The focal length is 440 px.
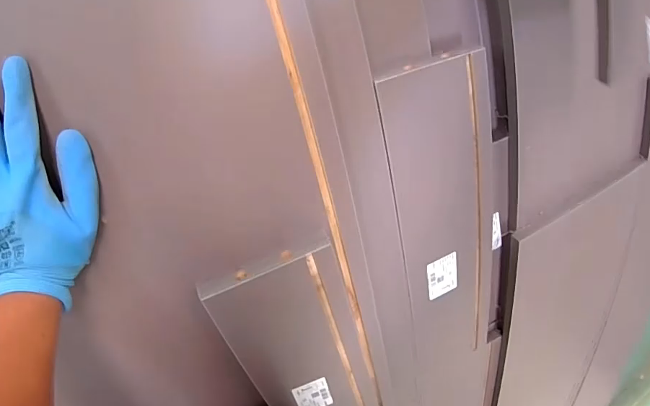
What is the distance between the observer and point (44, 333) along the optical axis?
22.8cm

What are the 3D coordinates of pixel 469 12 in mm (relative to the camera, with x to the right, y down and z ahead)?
(147, -191, 400)

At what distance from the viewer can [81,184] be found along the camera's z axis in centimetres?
27.0

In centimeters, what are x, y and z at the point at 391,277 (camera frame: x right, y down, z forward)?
(7.2, 8.0, 47.2)

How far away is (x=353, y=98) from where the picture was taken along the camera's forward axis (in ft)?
1.161

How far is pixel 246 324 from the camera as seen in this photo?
0.389 metres

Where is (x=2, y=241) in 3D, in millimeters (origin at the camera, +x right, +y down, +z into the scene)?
(-220, 25, 244)

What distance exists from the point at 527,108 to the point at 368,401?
409mm

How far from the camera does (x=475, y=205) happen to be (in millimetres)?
477

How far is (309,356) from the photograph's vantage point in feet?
1.447

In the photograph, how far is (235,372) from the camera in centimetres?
42.0

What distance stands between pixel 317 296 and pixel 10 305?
26.4 centimetres

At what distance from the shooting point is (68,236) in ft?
0.869

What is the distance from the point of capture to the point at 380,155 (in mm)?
396

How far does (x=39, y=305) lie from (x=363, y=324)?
33.4 cm

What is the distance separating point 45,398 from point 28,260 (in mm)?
97
